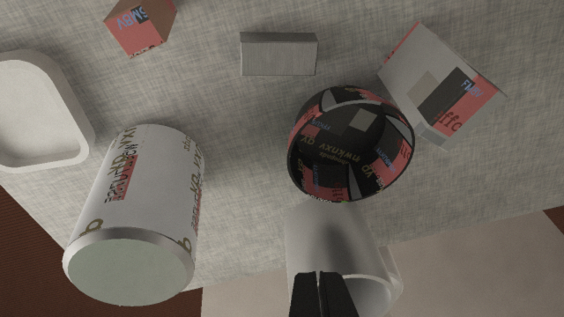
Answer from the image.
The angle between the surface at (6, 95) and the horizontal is 0 degrees.
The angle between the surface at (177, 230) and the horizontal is 90 degrees.
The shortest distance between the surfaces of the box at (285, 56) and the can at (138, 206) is 2.7 inches.
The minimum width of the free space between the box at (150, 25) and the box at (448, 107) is 5.6 inches.
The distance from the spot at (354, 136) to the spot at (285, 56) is 3.8 inches.
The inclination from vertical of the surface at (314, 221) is 3 degrees.
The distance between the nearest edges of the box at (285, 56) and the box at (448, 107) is 1.9 inches.
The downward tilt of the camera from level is 51 degrees.
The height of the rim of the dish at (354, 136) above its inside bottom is 1.4 inches.
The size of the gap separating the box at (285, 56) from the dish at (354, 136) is 0.6 inches.
